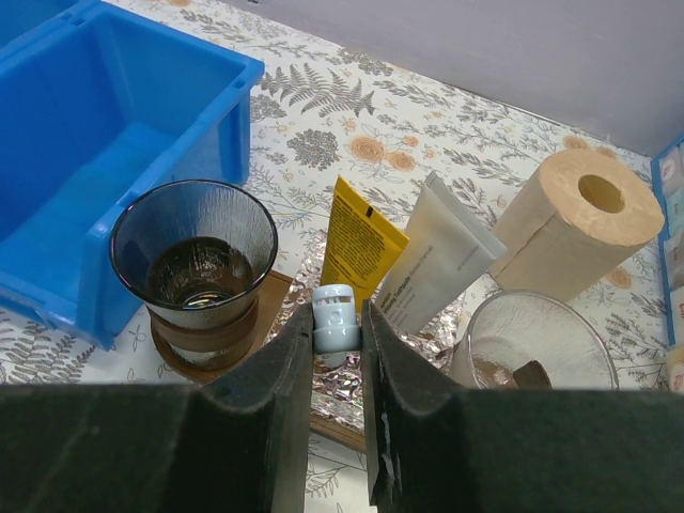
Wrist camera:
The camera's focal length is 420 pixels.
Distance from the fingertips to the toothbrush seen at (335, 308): 0.8 inches.
